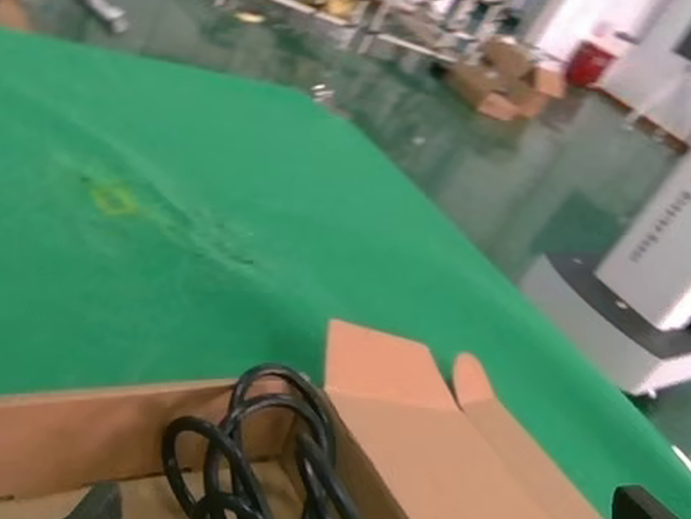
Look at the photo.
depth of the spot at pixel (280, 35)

Approximately 437.2 cm

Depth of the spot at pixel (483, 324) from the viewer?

Approximately 65.2 cm

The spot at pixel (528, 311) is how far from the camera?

Approximately 71.5 cm

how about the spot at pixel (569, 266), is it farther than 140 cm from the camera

Yep

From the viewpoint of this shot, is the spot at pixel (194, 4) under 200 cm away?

Nope

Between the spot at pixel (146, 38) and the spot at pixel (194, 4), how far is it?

Approximately 84.1 cm

